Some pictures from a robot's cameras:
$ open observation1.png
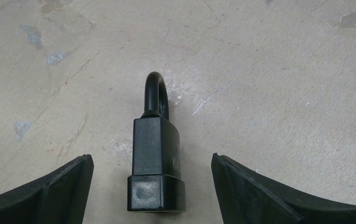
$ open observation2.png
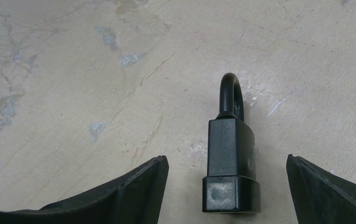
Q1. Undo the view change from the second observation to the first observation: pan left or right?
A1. left

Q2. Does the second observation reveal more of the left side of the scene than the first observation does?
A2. yes

